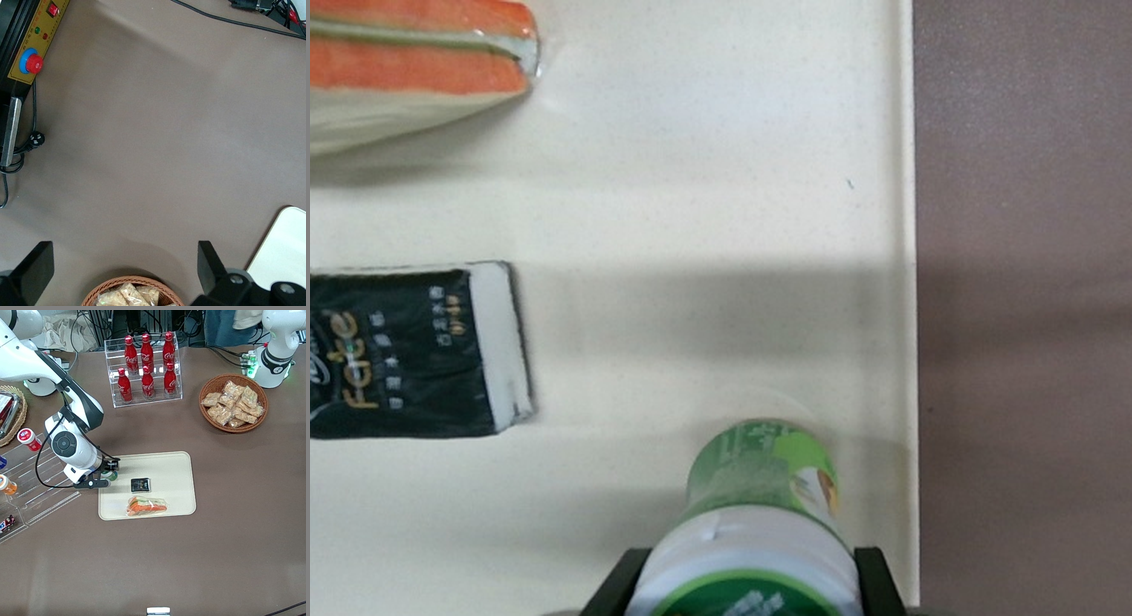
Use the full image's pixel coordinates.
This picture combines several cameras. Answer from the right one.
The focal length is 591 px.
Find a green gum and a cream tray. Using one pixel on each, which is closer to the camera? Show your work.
Green gum: pixel (754, 588), depth ≈ 11.8 cm
Cream tray: pixel (713, 183), depth ≈ 18.4 cm
Comparison: 11.8 < 18.4
Answer: green gum
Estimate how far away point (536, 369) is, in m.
0.21
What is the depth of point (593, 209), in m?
0.19
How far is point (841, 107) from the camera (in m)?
0.17
